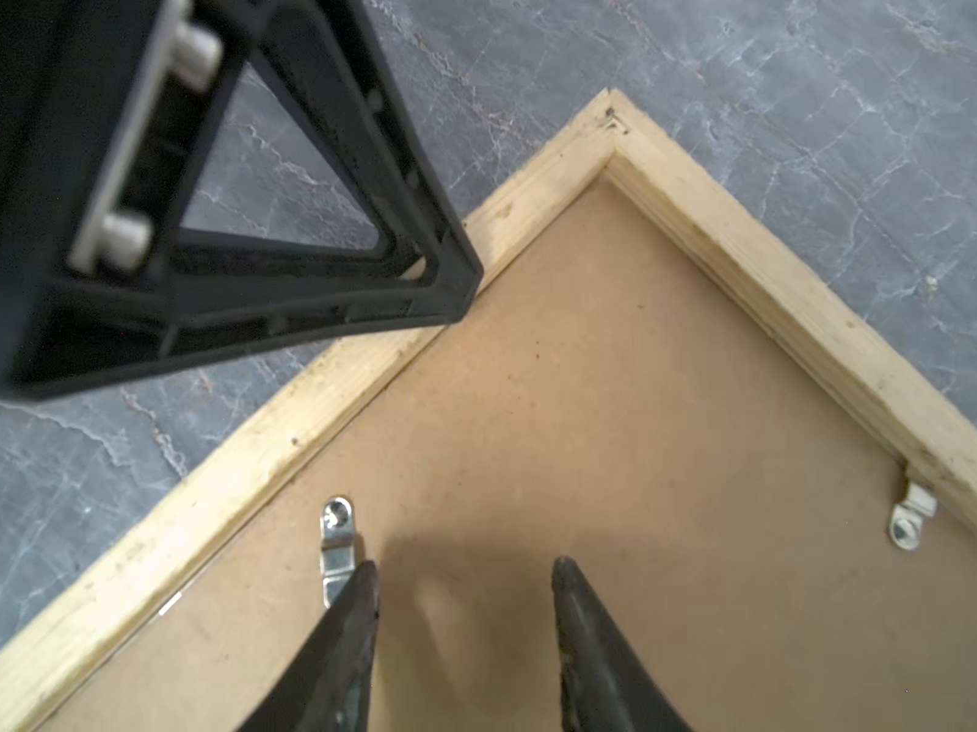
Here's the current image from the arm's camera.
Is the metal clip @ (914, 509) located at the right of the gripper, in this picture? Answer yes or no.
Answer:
yes
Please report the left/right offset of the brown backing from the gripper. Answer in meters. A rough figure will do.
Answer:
0.04 m to the right
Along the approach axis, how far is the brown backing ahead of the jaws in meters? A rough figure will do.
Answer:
0.03 m
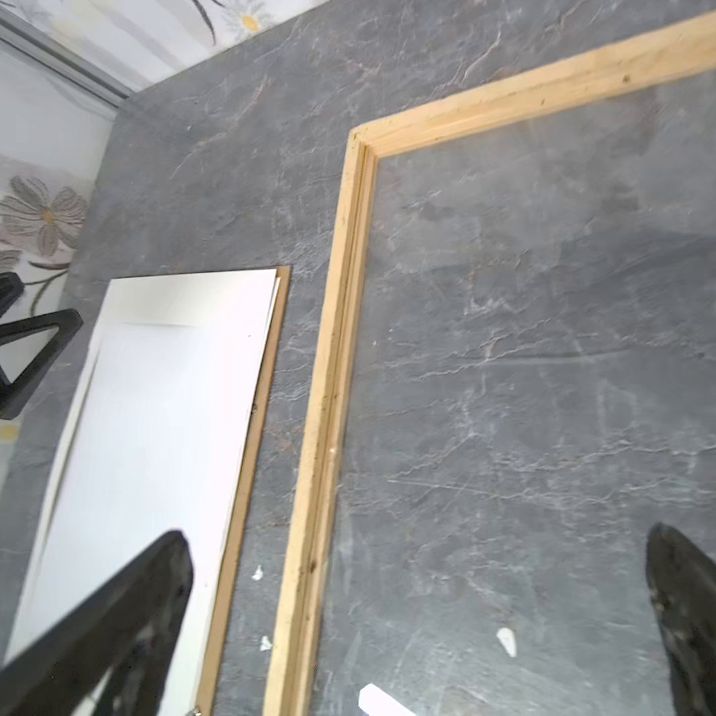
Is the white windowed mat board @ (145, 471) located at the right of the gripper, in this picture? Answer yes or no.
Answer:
no
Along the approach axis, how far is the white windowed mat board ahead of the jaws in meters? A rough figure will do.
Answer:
0.26 m
